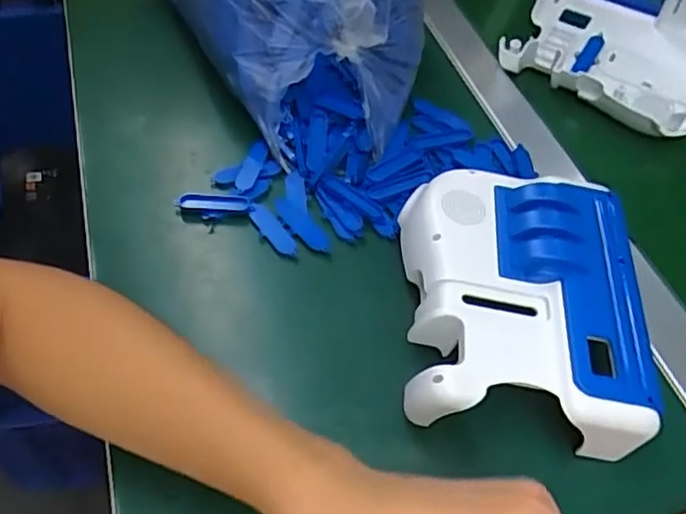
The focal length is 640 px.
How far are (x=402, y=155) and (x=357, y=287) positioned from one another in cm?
12.7

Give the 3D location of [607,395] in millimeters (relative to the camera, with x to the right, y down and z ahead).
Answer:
(141, 74, 343)

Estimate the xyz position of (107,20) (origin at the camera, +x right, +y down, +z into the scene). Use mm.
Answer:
(-243, -245, 650)

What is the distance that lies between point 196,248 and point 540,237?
9.45 inches

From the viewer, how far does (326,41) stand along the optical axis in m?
0.483

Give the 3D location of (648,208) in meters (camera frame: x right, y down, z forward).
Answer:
(0.273, -0.043, 0.579)

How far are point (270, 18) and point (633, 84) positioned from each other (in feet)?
1.072

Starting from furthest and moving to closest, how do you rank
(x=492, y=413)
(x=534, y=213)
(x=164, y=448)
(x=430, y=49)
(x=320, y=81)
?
(x=430, y=49) > (x=320, y=81) > (x=534, y=213) > (x=492, y=413) > (x=164, y=448)

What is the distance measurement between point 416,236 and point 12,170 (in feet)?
3.111

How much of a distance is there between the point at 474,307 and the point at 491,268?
29 millimetres

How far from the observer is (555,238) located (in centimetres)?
39.6

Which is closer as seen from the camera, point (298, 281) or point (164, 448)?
point (164, 448)

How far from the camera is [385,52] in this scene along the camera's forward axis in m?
0.507

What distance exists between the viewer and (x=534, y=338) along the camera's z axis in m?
0.367

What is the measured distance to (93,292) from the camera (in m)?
0.341

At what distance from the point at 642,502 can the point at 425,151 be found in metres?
0.285

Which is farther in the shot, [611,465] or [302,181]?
[302,181]

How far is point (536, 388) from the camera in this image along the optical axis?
1.152ft

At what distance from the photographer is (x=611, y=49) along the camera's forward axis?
58.0cm

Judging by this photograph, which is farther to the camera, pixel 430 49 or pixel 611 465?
pixel 430 49

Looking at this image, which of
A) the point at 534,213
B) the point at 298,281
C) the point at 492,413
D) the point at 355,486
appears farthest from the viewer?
the point at 298,281

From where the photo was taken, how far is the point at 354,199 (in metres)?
0.482

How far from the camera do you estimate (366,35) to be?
1.596ft
